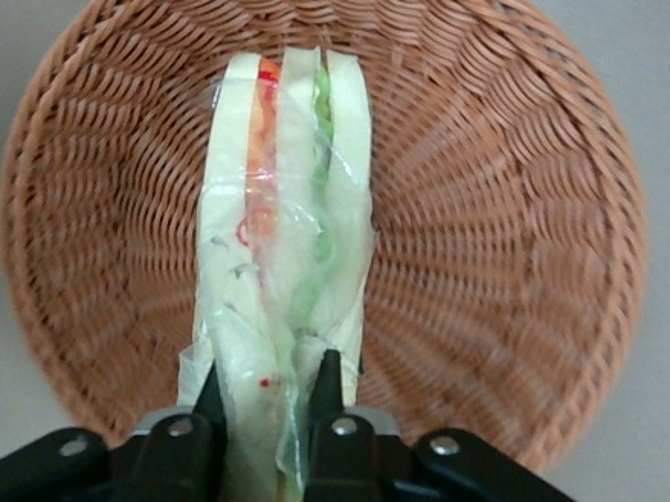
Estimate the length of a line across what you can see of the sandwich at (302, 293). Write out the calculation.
Real span: about 4.3 cm
Edges: (197, 282), (362, 300)
Span in pixels = sqrt((362 - 197)^2 + (300 - 282)^2) = 166 px
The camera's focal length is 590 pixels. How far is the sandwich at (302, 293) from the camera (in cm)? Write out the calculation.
Depth = focal length * real span / span in pixels = 590 * 4.3 / 166 = 15.3 cm
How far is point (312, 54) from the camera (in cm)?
17.3
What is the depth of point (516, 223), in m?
0.29
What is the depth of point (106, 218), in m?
0.32
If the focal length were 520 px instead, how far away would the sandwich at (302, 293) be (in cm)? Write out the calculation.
Depth = focal length * real span / span in pixels = 520 * 4.3 / 166 = 13.5 cm
